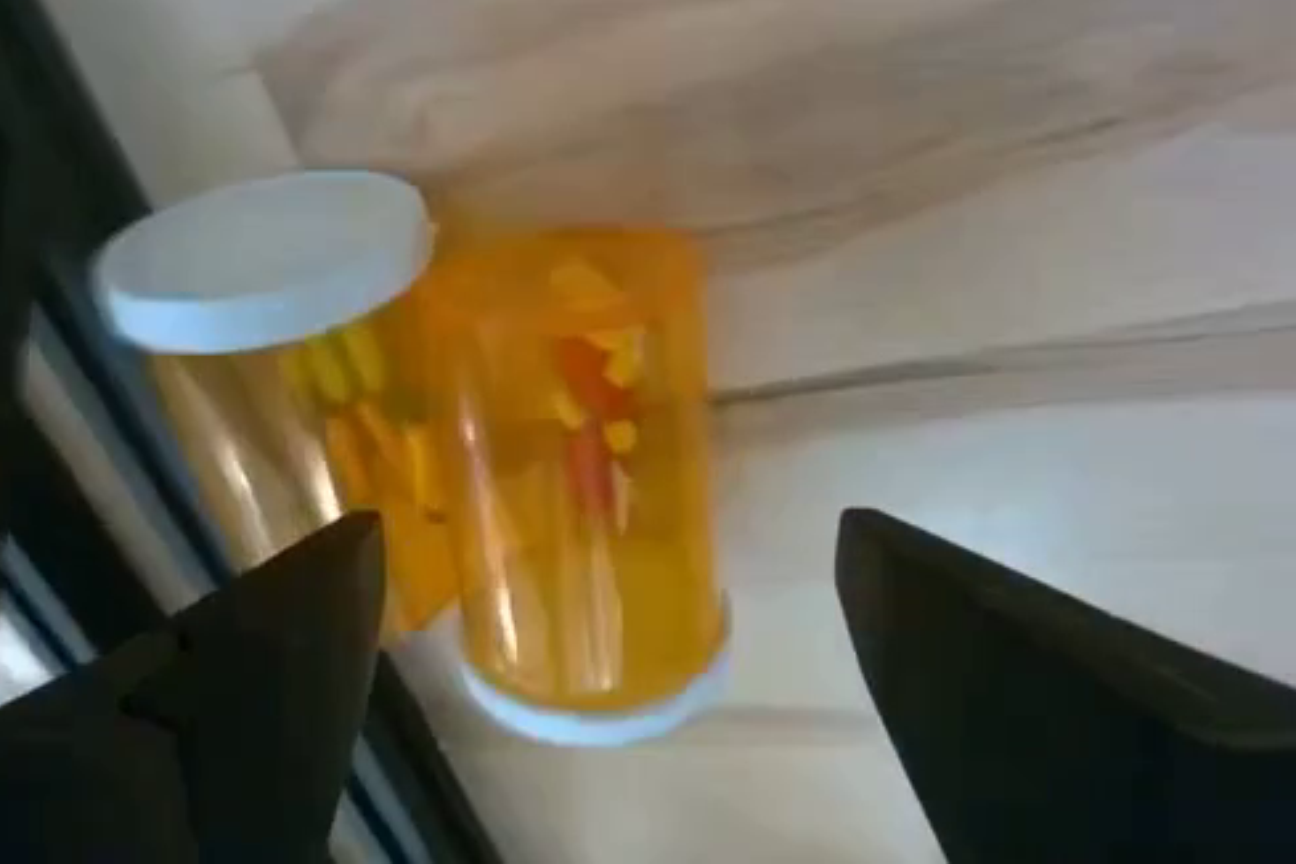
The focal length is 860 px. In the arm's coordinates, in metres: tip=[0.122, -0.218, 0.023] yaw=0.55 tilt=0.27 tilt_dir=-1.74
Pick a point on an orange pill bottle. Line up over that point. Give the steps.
Orange pill bottle: pixel (579, 465)
Spot straight below the gripper: (641, 432)
Gap right in the picture ≈ -0.009 m
Gap up in the picture ≈ -0.005 m
Picture right, in the arm's axes = (cos(yaw), sin(yaw)) = (cos(0.55), sin(0.55)) = (0.853, 0.523)
Picture up, in the arm's axes = (-sin(yaw), cos(yaw)) = (-0.523, 0.853)
Move = gap right · picture right + gap up · picture up = -0.009 · (0.853, 0.523) + (-0.005) · (-0.523, 0.853) = (-0.005, -0.009) m
New position = tip + move = (0.122, -0.218) + (-0.005, -0.009) = (0.117, -0.227) m
Length of the move = √((-0.005)² + (-0.009)²) = 0.010 m
Lined up already (within 0.02 m)? 0.010 < 0.02, so yes
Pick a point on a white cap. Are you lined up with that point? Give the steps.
White cap: pixel (263, 261)
Spot straight below the gripper: (641, 432)
Gap right in the picture ≈ -0.055 m
Gap up in the picture ≈ 0.025 m
Picture right, in the arm's axes = (cos(yaw), sin(yaw)) = (cos(0.55), sin(0.55)) = (0.853, 0.523)
Picture up, in the arm's axes = (-sin(yaw), cos(yaw)) = (-0.523, 0.853)
Move = gap right · picture right + gap up · picture up = -0.055 · (0.853, 0.523) + 0.025 · (-0.523, 0.853) = (-0.060, -0.007) m
New position = tip + move = (0.122, -0.218) + (-0.060, -0.007) = (0.062, -0.225) m
Length of the move = √((-0.060)² + (-0.007)²) = 0.060 m
Lined up (within 0.02 m)? 0.060 ≥ 0.02, so no
